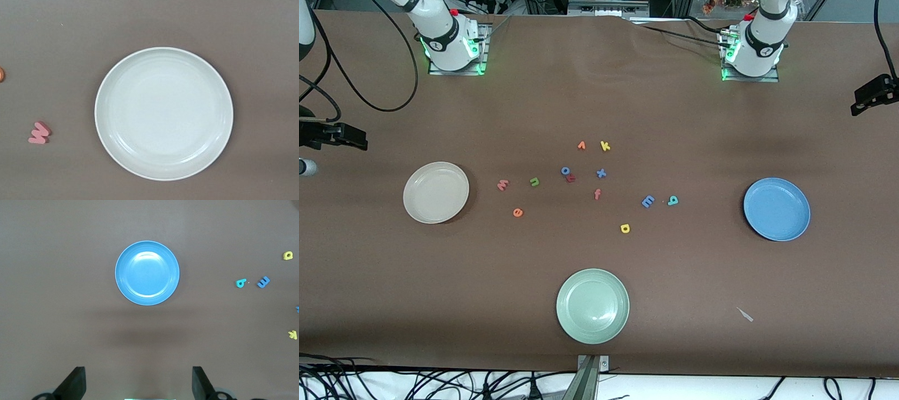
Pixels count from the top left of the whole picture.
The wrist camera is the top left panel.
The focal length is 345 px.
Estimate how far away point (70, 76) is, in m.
0.50
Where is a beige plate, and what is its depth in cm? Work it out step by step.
Pixel: (163, 114)
Edges: (94, 114), (233, 114)
Span in the image = 233 - 94 = 139 px
Real span ≈ 19.9 cm
Distance from the camera = focal length * real span / span in the image = 345 * 19.9 / 139 = 49.4 cm
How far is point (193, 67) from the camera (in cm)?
48.6
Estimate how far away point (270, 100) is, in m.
0.52
